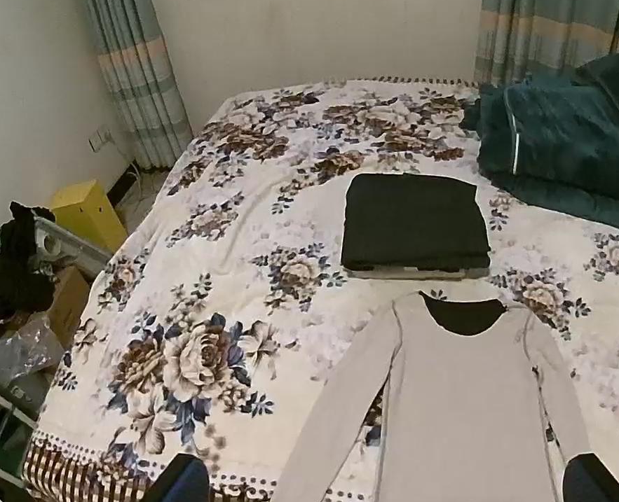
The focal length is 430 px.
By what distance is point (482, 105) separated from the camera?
135.4 cm

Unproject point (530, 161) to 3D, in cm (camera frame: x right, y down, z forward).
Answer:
(59.0, -27.1, 105.9)

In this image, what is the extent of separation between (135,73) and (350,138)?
4.384ft

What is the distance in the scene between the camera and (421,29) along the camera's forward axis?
67.56 inches

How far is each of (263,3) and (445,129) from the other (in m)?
1.11

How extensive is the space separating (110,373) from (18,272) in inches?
35.98

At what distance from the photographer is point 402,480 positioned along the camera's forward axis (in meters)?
0.64

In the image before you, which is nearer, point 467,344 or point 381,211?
point 467,344

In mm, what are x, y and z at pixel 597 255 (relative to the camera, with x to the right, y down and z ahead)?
(731, -16, 928)

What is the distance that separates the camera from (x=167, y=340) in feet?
3.10

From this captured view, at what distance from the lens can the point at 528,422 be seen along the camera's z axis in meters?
0.66

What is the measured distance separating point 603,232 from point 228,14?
1.86 m

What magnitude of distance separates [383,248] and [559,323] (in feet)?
1.38

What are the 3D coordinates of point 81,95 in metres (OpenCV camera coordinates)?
(-1.232, -0.873, 1.963)

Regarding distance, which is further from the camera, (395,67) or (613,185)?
(395,67)

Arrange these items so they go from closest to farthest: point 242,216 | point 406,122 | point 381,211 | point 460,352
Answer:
1. point 460,352
2. point 381,211
3. point 242,216
4. point 406,122

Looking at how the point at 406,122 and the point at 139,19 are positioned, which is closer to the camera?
the point at 406,122

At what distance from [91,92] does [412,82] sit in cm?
165.8

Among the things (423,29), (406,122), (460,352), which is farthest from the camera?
(423,29)

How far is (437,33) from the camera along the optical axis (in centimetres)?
170.7

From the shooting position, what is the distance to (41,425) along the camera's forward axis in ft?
2.83

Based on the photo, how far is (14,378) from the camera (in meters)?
1.32

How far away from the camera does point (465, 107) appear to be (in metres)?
1.48
